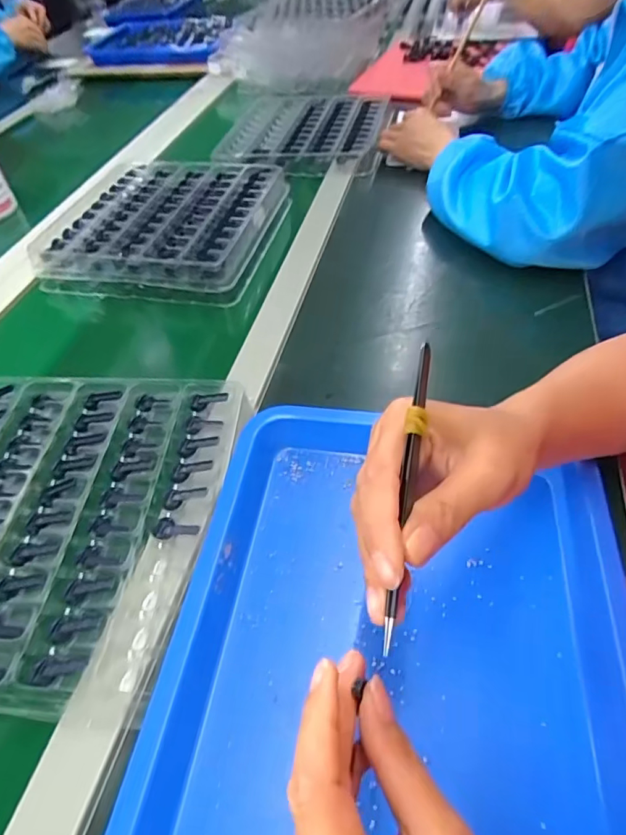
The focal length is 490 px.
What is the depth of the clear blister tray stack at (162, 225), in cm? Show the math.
Edges: (39, 237), (265, 253)
Physical span ≈ 29.6 cm
Span in pixels = sqrt((265 - 39)^2 + (253 - 237)^2) = 227 px
Distance = focal length * physical span / span in pixels = 490 * 29.6 / 227 = 63.9 cm
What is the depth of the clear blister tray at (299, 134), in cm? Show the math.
Edges: (225, 134), (379, 134)
Physical span ≈ 26.3 cm
Span in pixels = 379 - 225 = 154 px
Distance = focal length * physical span / span in pixels = 490 * 26.3 / 154 = 83.7 cm
